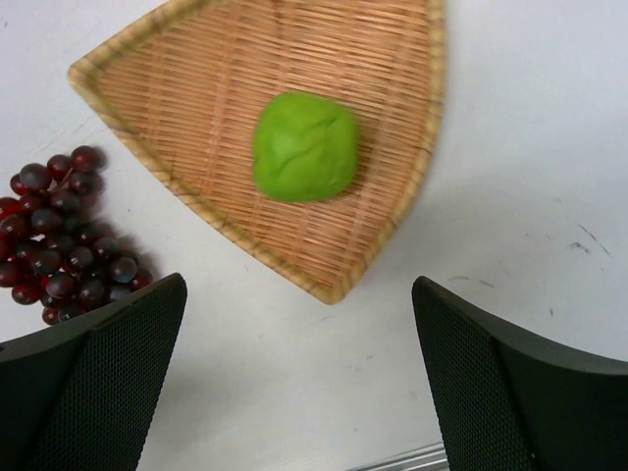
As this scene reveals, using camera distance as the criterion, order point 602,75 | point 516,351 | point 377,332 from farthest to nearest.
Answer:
point 377,332 → point 602,75 → point 516,351

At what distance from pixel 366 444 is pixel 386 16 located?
35.5cm

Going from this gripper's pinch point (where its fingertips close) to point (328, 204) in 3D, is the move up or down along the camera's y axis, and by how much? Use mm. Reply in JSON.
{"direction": "up", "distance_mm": 44}

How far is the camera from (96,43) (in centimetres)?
28.5

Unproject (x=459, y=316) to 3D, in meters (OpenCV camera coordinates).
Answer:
(0.039, 0.020, 0.103)

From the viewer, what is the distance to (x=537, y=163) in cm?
26.4

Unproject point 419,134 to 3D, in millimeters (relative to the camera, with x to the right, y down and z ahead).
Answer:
(69, -70, 252)

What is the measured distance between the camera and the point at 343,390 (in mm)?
347

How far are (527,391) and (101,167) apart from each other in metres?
0.340

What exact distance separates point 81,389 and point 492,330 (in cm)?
9.6

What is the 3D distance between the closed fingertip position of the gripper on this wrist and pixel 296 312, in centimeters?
18.6

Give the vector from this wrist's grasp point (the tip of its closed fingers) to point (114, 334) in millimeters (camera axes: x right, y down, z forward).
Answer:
(-46, 7, -50)

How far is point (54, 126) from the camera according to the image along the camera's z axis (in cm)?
31.0

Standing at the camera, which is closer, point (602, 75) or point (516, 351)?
point (516, 351)

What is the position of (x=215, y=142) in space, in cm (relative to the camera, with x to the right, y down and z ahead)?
(-7.2, -7.1, 27.8)

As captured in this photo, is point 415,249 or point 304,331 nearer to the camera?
point 415,249

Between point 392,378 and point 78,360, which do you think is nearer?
point 78,360

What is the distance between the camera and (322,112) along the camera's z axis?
0.691 feet

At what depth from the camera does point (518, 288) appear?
11.57 inches

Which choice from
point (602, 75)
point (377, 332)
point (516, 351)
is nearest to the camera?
point (516, 351)

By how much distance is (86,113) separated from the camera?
0.303 metres

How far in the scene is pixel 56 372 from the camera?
77mm

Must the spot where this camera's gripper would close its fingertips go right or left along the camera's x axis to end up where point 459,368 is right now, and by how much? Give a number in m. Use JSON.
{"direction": "right", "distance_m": 0.046}

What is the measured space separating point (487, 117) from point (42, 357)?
275 mm

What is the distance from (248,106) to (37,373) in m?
0.234

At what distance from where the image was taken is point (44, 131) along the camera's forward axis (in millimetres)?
313

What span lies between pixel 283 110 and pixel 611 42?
0.209 metres
